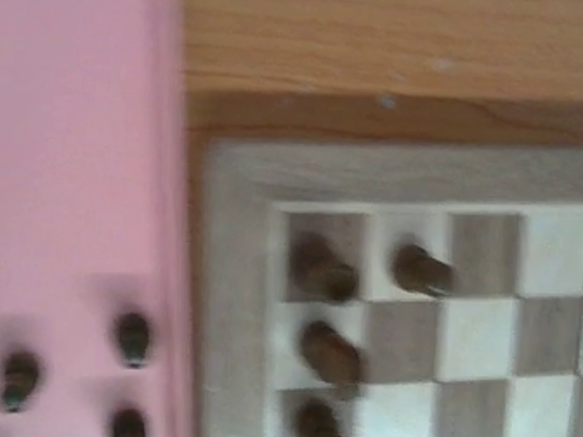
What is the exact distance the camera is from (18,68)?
0.717 feet

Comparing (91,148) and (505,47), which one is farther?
(505,47)

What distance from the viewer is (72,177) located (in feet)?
0.742

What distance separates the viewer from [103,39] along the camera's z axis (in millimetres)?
224

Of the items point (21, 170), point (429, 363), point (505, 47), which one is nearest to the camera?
point (21, 170)

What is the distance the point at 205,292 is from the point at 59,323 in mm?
55

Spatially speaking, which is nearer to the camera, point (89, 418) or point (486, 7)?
point (89, 418)

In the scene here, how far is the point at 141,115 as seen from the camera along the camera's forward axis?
0.751ft

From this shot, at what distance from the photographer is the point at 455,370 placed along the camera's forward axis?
24.6 centimetres

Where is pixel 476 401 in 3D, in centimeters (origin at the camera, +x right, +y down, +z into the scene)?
(6.8, 6.8, 25.0)

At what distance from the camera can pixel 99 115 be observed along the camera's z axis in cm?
22.6

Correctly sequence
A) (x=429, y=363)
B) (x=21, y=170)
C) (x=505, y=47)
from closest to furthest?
(x=21, y=170), (x=429, y=363), (x=505, y=47)

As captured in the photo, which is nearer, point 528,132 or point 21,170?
point 21,170

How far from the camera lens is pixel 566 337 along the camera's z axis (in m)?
0.256

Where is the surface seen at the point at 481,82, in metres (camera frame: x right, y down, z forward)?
(0.071, -0.051, 0.263)

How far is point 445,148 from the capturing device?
236 mm

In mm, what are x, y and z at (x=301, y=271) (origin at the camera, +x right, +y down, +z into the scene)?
(3, 18, 226)

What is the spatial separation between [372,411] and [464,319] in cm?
4.7

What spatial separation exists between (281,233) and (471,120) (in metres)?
0.092

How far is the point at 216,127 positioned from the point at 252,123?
1.3cm

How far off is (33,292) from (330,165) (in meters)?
0.109

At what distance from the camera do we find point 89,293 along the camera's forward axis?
232mm
